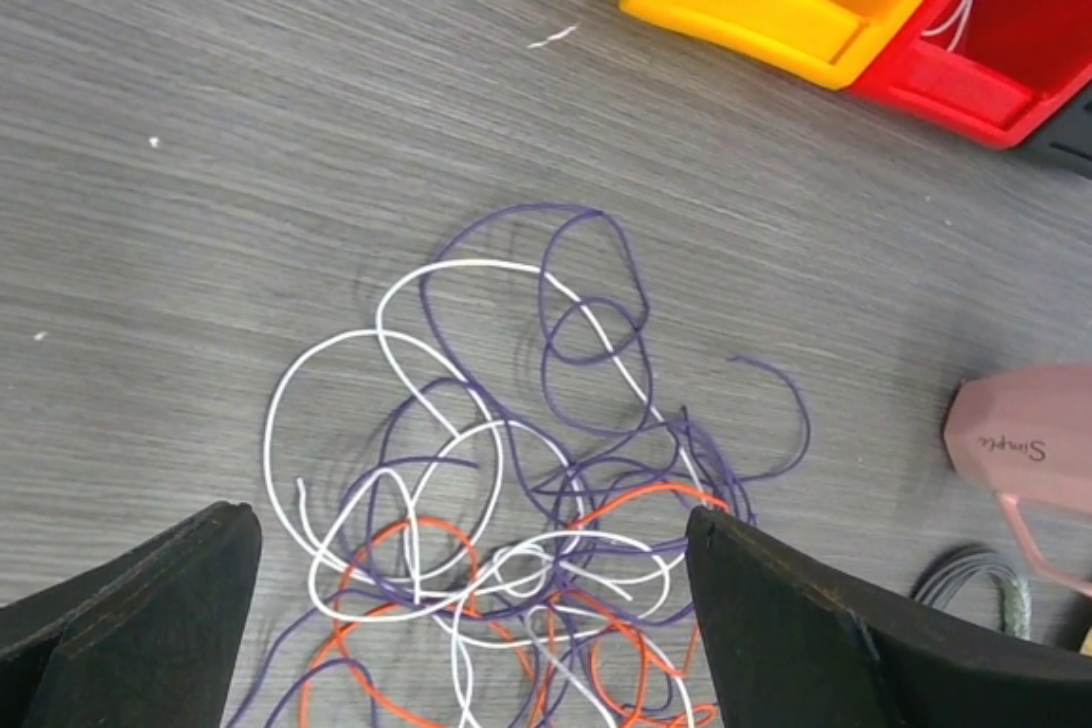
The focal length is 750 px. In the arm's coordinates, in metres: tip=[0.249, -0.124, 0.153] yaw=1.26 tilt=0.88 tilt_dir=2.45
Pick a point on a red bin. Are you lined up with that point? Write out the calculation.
Red bin: pixel (1019, 61)
Going straight down, the gripper lands at: (316, 458)
Gap right in the image ≈ 0.341 m
Gap up in the image ≈ 0.189 m
Image right, in the arm's axes = (cos(yaw), sin(yaw)) = (cos(1.26), sin(1.26)) = (0.306, 0.952)
Image up, in the arm's axes = (-sin(yaw), cos(yaw)) = (-0.952, 0.306)
Move = gap right × image right + gap up × image up = 0.341 × (0.306, 0.952) + 0.189 × (-0.952, 0.306) = (-0.076, 0.382) m
Goal = tip + move = (0.249, -0.124) + (-0.076, 0.382) = (0.173, 0.258) m
Distance to move = √((-0.076)² + 0.382²) = 0.389 m
Lined up (within 0.02 m)? 0.389 ≥ 0.02, so no
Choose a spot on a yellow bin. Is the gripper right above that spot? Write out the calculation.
Yellow bin: pixel (819, 29)
Going straight down, the gripper lands at: (316, 458)
Gap right in the image ≈ 0.195 m
Gap up in the image ≈ 0.173 m
Image right, in the arm's axes = (cos(yaw), sin(yaw)) = (cos(1.26), sin(1.26)) = (0.306, 0.952)
Image up, in the arm's axes = (-sin(yaw), cos(yaw)) = (-0.952, 0.306)
Move = gap right × image right + gap up × image up = 0.195 × (0.306, 0.952) + 0.173 × (-0.952, 0.306) = (-0.105, 0.239) m
Goal = tip + move = (0.249, -0.124) + (-0.105, 0.239) = (0.144, 0.115) m
Distance to move = √((-0.105)² + 0.239²) = 0.261 m
Lined up (within 0.02 m)? 0.261 ≥ 0.02, so no
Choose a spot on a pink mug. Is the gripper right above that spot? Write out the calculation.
Pink mug: pixel (1019, 431)
Going straight down, the gripper lands at: (316, 458)
Gap right in the image ≈ 0.345 m
Gap up in the image ≈ 0.005 m
Image right, in the arm's axes = (cos(yaw), sin(yaw)) = (cos(1.26), sin(1.26)) = (0.306, 0.952)
Image up, in the arm's axes = (-sin(yaw), cos(yaw)) = (-0.952, 0.306)
Move = gap right × image right + gap up × image up = 0.345 × (0.306, 0.952) + 0.005 × (-0.952, 0.306) = (0.101, 0.330) m
Goal = tip + move = (0.249, -0.124) + (0.101, 0.330) = (0.350, 0.206) m
Distance to move = √(0.101² + 0.330²) = 0.345 m
Lined up (within 0.02 m)? 0.345 ≥ 0.02, so no
